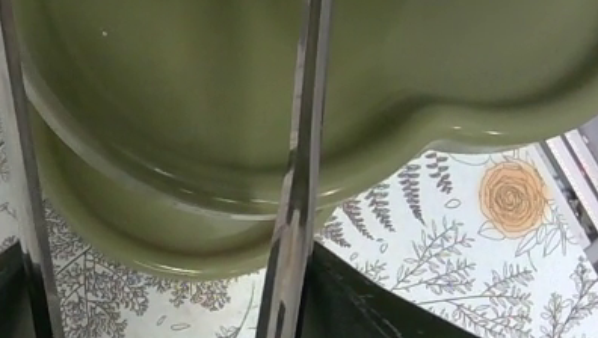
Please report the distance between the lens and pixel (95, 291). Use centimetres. 29.1 centimetres from the camera.
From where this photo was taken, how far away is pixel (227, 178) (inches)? It's roughly 6.6 inches from the lens.
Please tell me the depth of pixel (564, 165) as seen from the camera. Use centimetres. Somewhere near 41.9 centimetres.
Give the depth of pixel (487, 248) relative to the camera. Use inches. Somewhere near 14.5 inches.
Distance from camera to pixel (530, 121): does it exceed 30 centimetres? No.
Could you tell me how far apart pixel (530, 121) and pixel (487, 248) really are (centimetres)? About 17.3 centimetres.
